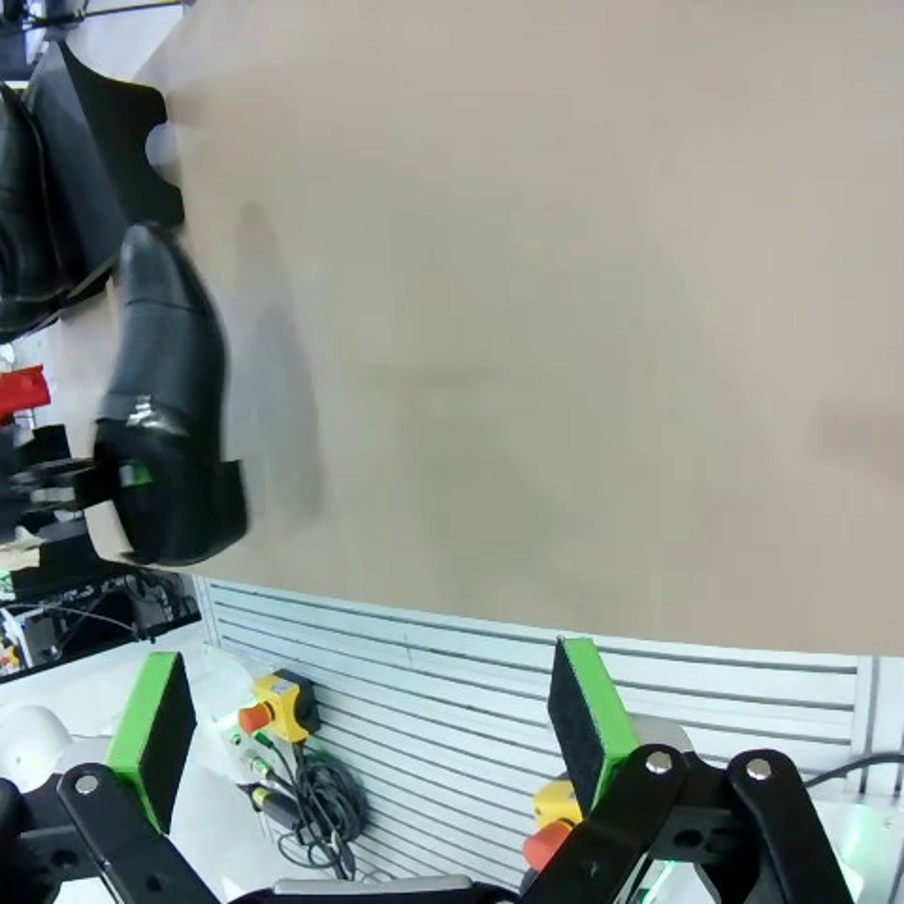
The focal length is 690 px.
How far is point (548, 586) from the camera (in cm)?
40.9
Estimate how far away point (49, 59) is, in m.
0.570
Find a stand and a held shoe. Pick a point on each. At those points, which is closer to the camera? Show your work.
Stand: at (115, 113), depth: about 59.2 cm
Held shoe: at (162, 417), depth: about 48.4 cm
Depths: 48.4 < 59.2
Answer: held shoe
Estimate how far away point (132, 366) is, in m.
0.490
